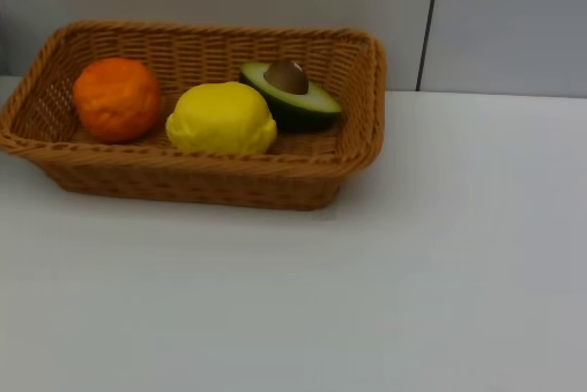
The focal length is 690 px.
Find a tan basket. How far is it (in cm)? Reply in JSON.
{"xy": [195, 182], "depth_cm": 53.3}
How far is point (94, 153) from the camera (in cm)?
50.6
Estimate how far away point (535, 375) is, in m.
0.436
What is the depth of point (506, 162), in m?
0.582
